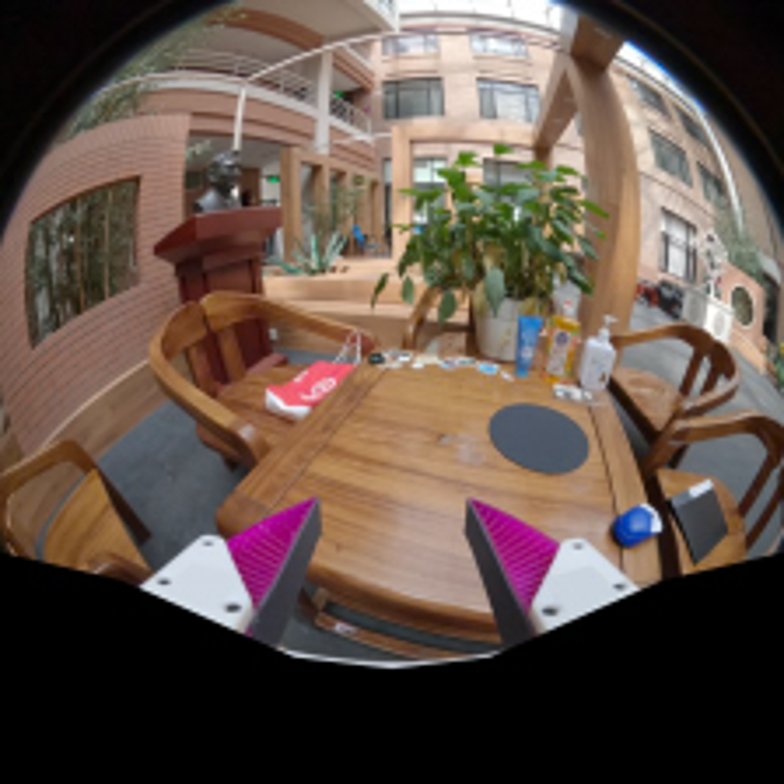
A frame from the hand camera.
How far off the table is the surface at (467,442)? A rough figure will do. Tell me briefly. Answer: It's 0 cm up.
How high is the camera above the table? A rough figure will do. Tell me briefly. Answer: The camera is at 35 cm.
